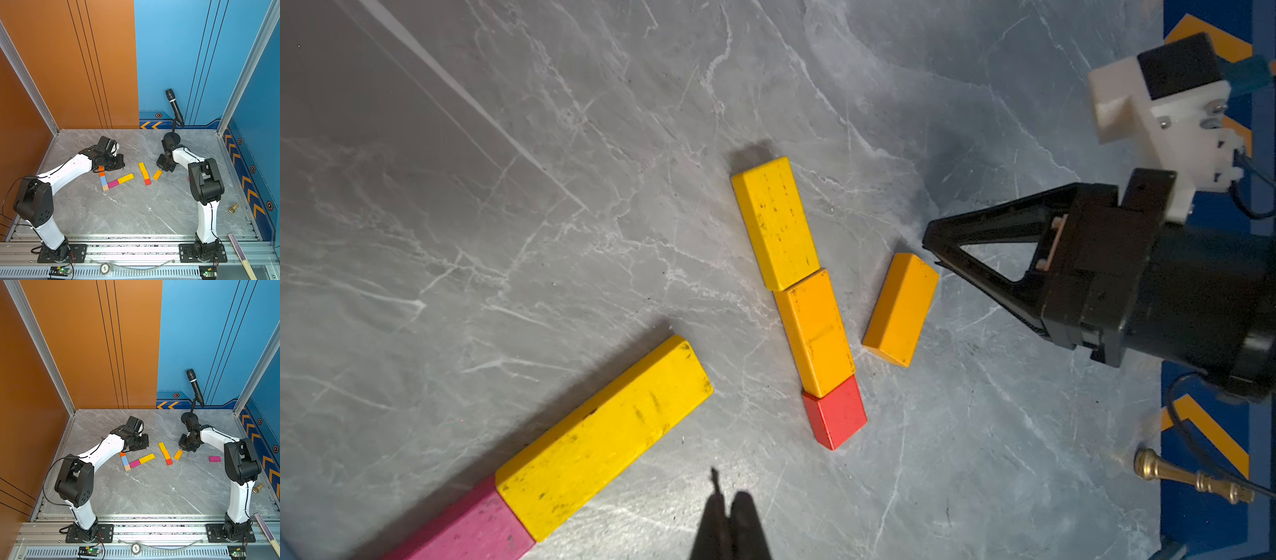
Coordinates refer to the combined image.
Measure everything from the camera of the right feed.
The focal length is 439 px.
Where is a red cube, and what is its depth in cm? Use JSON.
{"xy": [835, 412], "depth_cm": 24.5}
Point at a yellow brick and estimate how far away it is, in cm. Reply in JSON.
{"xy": [774, 222], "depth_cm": 22.2}
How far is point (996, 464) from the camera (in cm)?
34.4
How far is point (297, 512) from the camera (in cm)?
15.0
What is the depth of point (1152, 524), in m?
0.489
